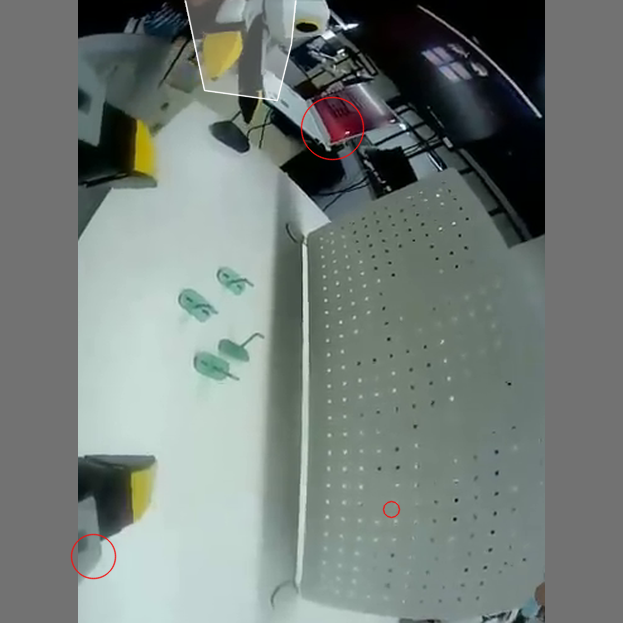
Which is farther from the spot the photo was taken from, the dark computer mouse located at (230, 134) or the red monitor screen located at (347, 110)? Looking at the dark computer mouse located at (230, 134) and the red monitor screen located at (347, 110), the one further back is the red monitor screen.
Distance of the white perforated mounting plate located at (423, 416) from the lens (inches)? The scene depth at the white perforated mounting plate located at (423, 416) is 11.9 inches.
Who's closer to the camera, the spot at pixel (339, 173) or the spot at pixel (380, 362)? Between the spot at pixel (339, 173) and the spot at pixel (380, 362), the one closer to the camera is the spot at pixel (380, 362).
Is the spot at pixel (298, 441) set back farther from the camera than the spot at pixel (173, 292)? Yes
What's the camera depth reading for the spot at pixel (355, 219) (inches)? The spot at pixel (355, 219) lies at roughly 20.5 inches from the camera.
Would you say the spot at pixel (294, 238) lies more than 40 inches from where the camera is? No
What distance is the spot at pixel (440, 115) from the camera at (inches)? The spot at pixel (440, 115) is at a depth of 19.7 inches.
